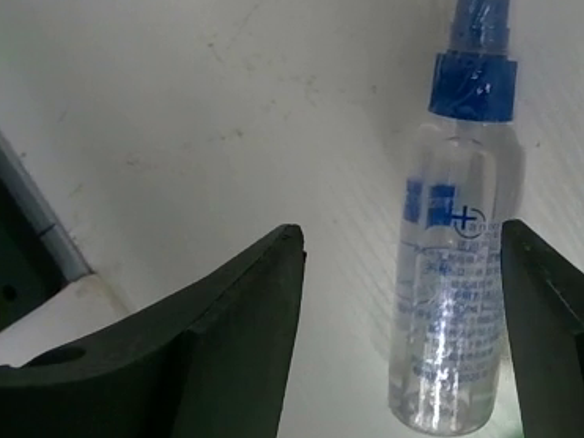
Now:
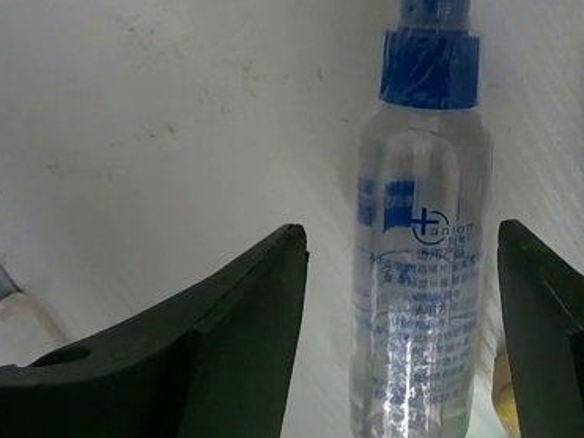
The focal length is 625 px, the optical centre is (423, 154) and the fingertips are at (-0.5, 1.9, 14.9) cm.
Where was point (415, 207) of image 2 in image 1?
[456, 206]
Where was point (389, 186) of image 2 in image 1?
[433, 188]
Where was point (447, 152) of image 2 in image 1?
[486, 159]
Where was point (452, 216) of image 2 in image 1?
[488, 214]
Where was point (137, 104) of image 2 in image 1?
[211, 110]
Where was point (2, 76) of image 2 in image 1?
[93, 82]
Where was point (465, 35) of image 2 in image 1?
[504, 59]
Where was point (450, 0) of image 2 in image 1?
[494, 29]
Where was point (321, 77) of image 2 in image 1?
[375, 92]
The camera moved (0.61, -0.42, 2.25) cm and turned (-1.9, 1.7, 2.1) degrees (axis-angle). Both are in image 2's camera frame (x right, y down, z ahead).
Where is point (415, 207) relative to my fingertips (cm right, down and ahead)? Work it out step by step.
Same point in image 1: (456, 206)
Lens distortion: small
Without the rotation = (456, 206) rotated by (1.9, -1.7, -2.1) degrees = (439, 184)
Parallax in x = 439 - 415 = 24 px
Pixels from centre = 439 - 423 = 16 px
Depth = (focal length · move right - pixels from centre · move ahead) / parallax = (625 · 0.61 - 16 · 2.25) / 24 = (381.25 - 36) / 24 = 345.25 / 24 = 14.4 cm
Right of the camera = (x - centre x) · depth / focal length = (415 - 423) · 14.4 / 625 = -0.2 cm
Down from the camera = (y - centre y) · depth / focal length = (207 - 154) · 14.4 / 625 = 1.2 cm
Offset = (right, down, depth) - fingertips = (-0.2, 1.2, 14.4) - (-0.5, 1.9, 14.9) = (0.3, -0.7, -0.5) cm
Between the fingers? yes
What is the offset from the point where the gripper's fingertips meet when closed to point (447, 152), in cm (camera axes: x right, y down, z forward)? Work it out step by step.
Same point in image 1: (486, 159)
Lens distortion: small
Without the rotation = (486, 159) rotated by (1.9, -1.7, -2.1) degrees = (467, 136)
Parallax in x = 467 - 447 = 20 px
Pixels from centre = 467 - 423 = 44 px
Depth = (focal length · move right - pixels from centre · move ahead) / parallax = (625 · 0.61 - 44 · 2.25) / 20 = (381.25 - 99) / 20 = 282.25 / 20 = 14.1 cm
Right of the camera = (x - centre x) · depth / focal length = (447 - 423) · 14.1 / 625 = 0.5 cm
Down from the camera = (y - centre y) · depth / focal length = (152 - 154) · 14.1 / 625 = 0.0 cm
Offset = (right, down, depth) - fingertips = (0.5, 0.0, 14.1) - (-0.5, 1.9, 14.9) = (1.0, -1.9, -0.8) cm
Between the fingers? no
